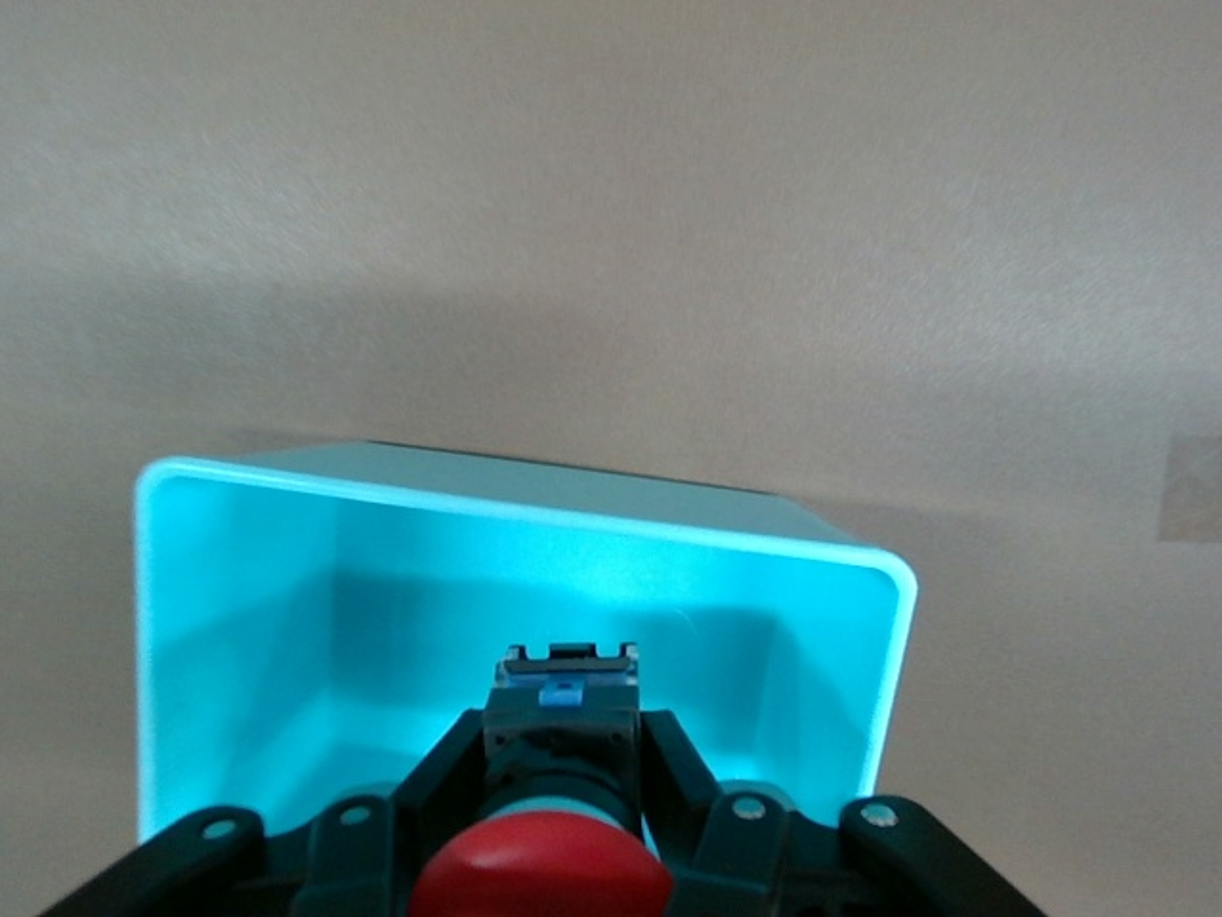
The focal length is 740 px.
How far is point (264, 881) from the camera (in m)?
0.103
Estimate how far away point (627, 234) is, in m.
0.193
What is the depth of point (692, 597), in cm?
21.0
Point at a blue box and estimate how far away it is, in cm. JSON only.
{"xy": [333, 593], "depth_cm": 21.6}
